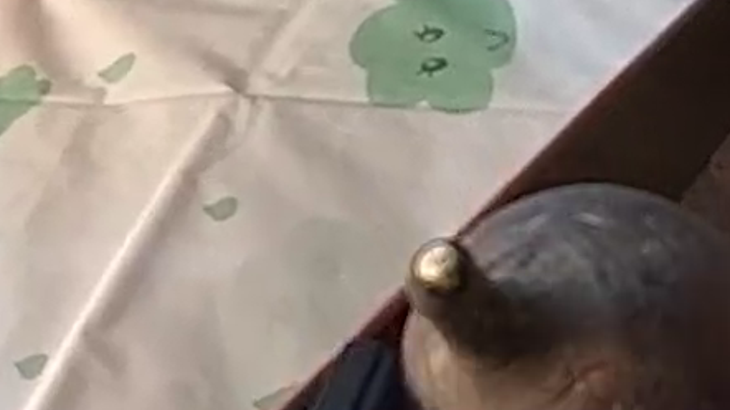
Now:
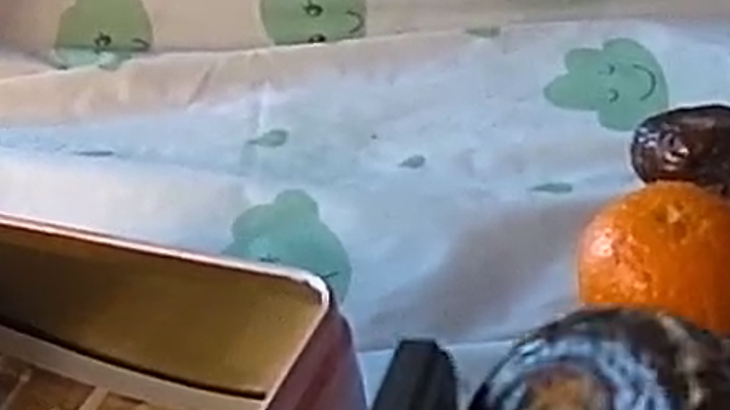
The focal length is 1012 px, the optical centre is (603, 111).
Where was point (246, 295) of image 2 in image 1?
out of view
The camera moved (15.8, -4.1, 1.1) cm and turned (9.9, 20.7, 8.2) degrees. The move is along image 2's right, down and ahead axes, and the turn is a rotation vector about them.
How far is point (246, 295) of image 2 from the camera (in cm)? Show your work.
Match in image 1: out of view, so can't triangulate
Depth: about 20.5 cm
